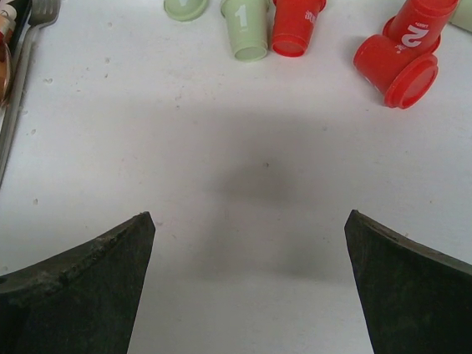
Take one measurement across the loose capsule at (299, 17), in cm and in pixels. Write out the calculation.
Actual size ≈ 2.8 cm
Edges: (275, 16), (316, 18)
Size in pixels = √((316 − 275)² + (18 − 16)²) = 41 px
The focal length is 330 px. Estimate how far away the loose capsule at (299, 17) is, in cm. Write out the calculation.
Distance = focal length × actual size / size in pixels = 330 × 2.8 / 41 = 22.5 cm
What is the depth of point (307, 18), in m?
0.214
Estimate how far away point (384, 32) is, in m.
0.222
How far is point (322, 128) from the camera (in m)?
0.218
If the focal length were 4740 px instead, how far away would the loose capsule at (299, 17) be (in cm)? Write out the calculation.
Distance = focal length × actual size / size in pixels = 4740 × 2.8 / 41 = 323.7 cm
